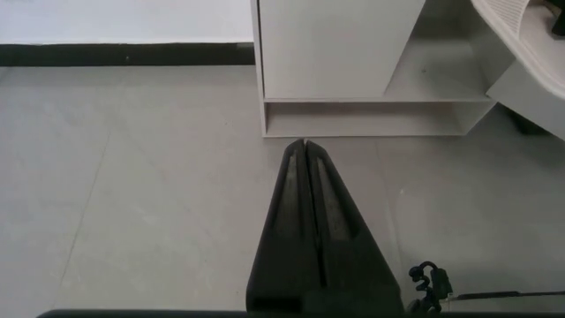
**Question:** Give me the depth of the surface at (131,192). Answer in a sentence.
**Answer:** Along the camera's viewing axis, the surface at (131,192) is 65.7 centimetres out.

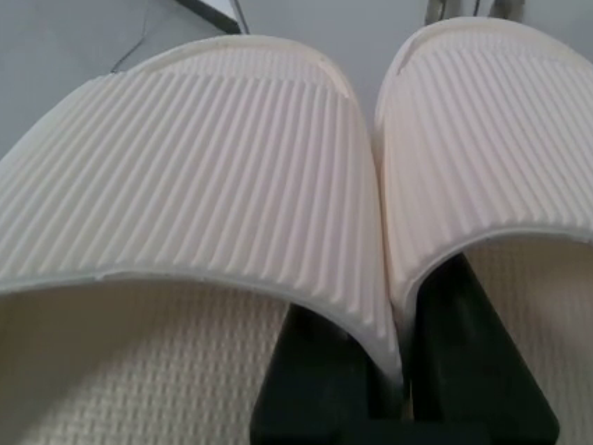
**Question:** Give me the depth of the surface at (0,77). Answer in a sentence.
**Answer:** Along the camera's viewing axis, the surface at (0,77) is 136.3 centimetres out.

